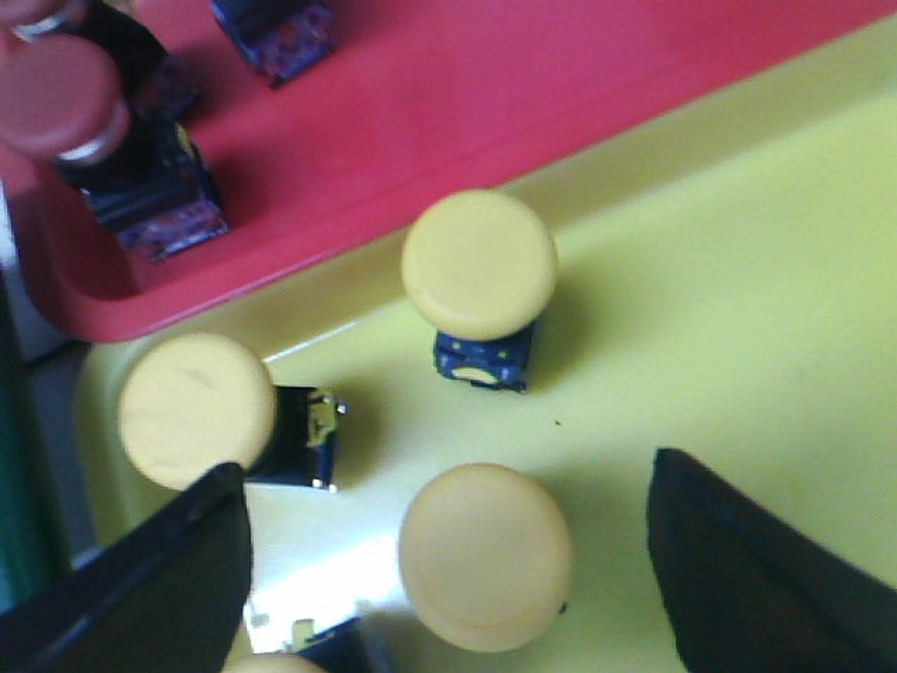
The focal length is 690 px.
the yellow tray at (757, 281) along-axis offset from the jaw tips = 12.9cm
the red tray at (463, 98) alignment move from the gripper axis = right 0.3cm; up 5.7cm
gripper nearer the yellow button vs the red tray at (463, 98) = the yellow button
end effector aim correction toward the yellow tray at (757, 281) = right 10.3cm; up 0.0cm
